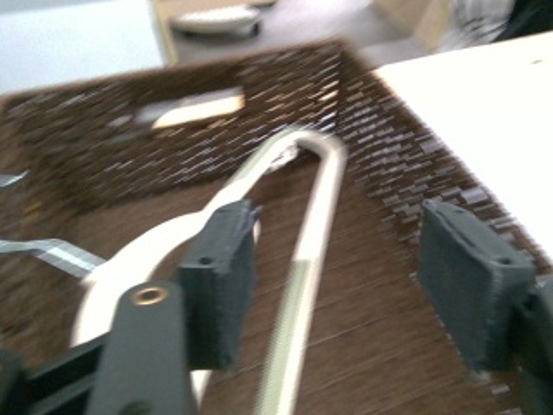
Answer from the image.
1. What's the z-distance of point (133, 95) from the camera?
28.9 cm
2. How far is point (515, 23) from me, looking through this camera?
137.4 cm
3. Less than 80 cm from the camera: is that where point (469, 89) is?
yes
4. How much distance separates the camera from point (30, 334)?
22.4 cm
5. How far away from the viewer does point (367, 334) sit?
25.9 cm
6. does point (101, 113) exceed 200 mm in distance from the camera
yes
